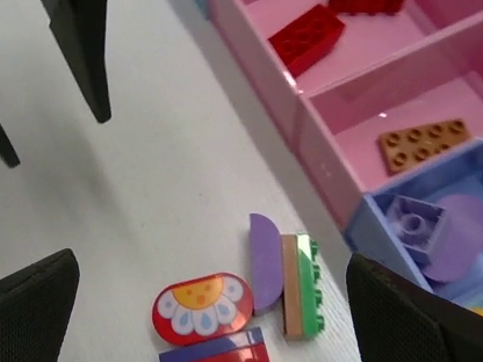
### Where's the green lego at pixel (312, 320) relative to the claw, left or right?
right

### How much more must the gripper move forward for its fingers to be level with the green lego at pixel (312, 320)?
about 1.6 inches

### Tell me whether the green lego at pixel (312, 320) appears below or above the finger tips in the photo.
below

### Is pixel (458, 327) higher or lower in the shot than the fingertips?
lower

